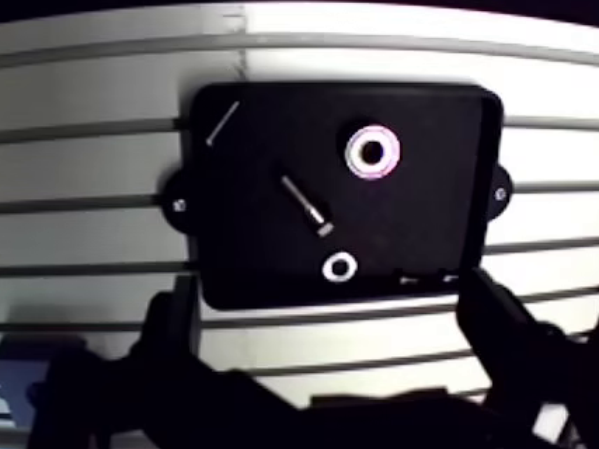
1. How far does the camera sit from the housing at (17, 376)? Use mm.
About 356 mm.
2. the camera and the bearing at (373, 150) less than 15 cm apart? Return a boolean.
false
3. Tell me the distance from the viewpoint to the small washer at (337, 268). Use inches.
14.9 in.
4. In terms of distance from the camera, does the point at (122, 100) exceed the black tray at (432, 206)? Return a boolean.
false
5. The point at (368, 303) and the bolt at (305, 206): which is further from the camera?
the point at (368, 303)
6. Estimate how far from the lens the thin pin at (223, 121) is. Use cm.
31.8 cm, roughly.
